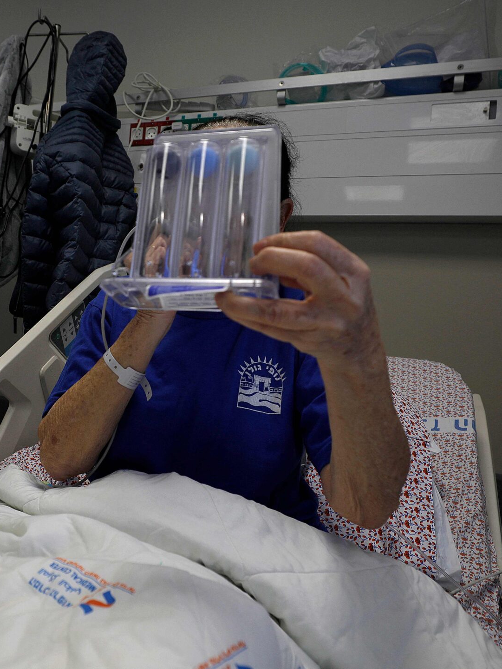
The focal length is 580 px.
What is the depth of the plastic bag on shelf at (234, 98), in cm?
221.3
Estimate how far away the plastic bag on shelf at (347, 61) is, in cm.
197.4
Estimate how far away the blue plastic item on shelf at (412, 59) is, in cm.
187.4
